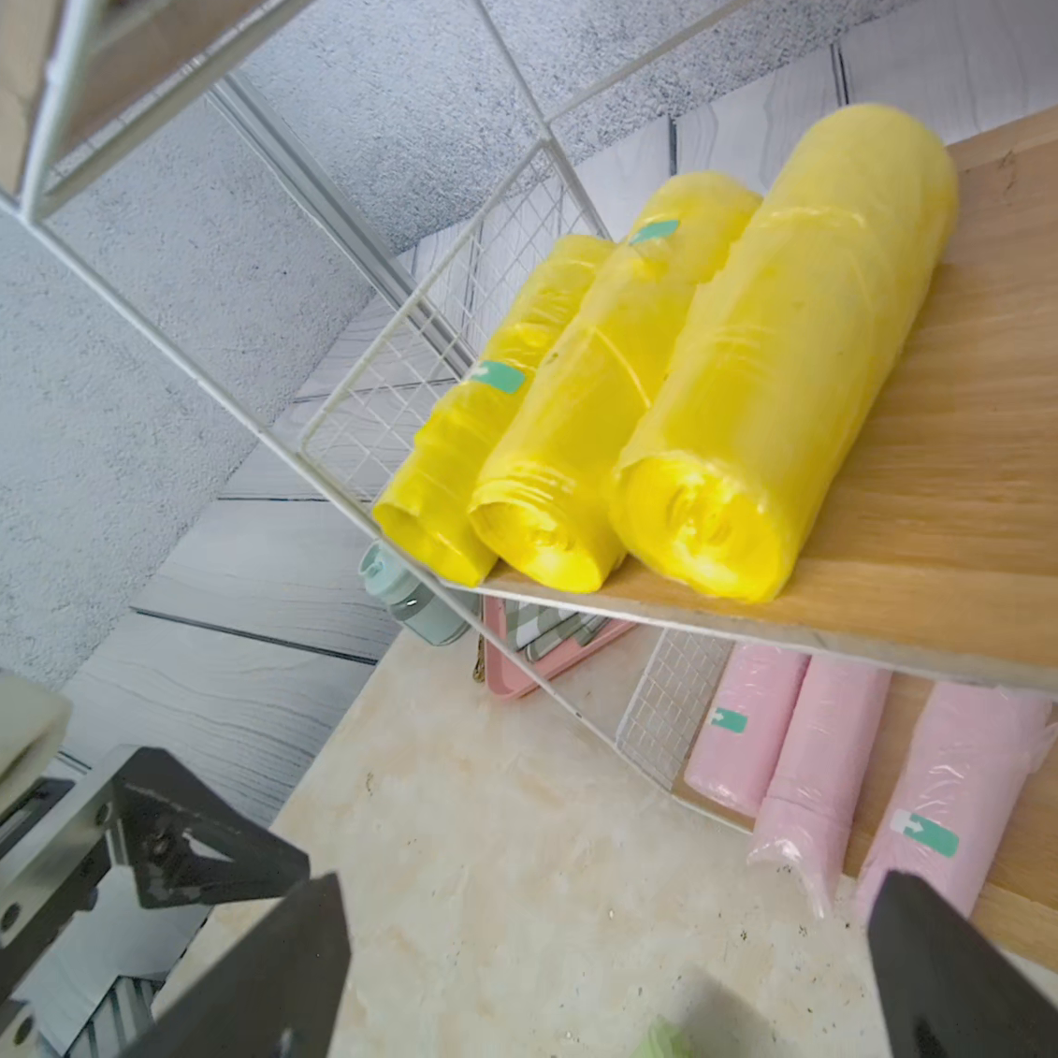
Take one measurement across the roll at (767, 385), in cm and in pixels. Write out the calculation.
Actual size ≈ 13.1 cm
Opposite edges: (673, 578), (902, 113)
Apparent size = √((902 - 673)² + (578 - 113)²) = 518 px
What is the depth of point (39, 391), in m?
0.54
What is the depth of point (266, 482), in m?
0.67
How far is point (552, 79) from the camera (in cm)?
46.0
